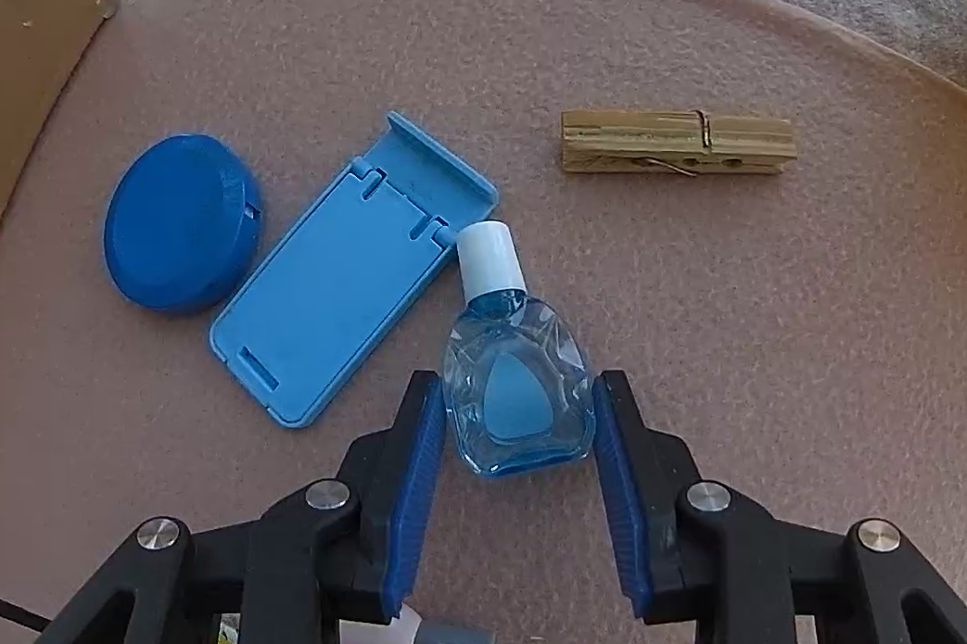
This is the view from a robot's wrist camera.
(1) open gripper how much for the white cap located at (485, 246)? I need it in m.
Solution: I'd say 0.013 m.
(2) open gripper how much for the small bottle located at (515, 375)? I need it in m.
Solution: I'd say 0.027 m.
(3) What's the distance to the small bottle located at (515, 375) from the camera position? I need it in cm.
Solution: Approximately 11.3 cm.
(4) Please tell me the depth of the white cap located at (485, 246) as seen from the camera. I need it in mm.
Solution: Looks like 125 mm.
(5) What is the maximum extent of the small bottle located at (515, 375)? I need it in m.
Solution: 0.054 m end to end.
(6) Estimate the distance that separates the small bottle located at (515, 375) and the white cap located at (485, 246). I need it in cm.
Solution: Approximately 3.0 cm.
